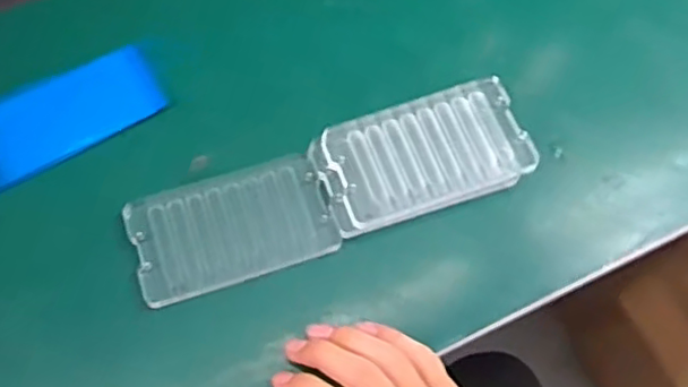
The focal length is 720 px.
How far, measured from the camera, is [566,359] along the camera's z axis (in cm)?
115.0

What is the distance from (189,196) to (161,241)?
0.033 meters

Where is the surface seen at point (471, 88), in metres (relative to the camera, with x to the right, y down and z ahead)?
(0.083, -0.068, 0.468)

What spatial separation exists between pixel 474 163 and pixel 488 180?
0.53 inches

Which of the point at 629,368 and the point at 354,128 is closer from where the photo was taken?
the point at 354,128

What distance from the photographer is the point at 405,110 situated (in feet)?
1.499

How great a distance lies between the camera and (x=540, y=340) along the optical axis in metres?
1.154

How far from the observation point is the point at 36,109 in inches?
18.02

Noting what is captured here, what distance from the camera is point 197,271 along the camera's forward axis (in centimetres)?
42.3

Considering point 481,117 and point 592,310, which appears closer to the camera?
point 481,117

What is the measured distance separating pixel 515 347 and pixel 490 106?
2.562 ft

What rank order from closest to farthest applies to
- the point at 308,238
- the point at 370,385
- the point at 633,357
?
1. the point at 370,385
2. the point at 308,238
3. the point at 633,357

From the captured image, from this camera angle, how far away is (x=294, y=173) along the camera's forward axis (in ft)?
1.478

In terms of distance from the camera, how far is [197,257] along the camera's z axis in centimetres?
42.6

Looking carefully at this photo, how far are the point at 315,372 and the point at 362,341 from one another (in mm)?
32

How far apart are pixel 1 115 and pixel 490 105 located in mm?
315

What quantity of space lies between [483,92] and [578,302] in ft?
2.480

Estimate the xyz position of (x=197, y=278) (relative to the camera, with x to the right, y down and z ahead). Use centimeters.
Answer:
(-8.7, 5.1, 42.2)

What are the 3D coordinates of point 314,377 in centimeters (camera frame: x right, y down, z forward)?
(-1.7, 10.1, 39.4)

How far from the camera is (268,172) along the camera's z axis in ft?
1.466

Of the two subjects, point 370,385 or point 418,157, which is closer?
point 370,385

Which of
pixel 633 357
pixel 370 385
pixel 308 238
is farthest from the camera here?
pixel 633 357

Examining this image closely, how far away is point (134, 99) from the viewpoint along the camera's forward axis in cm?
46.9
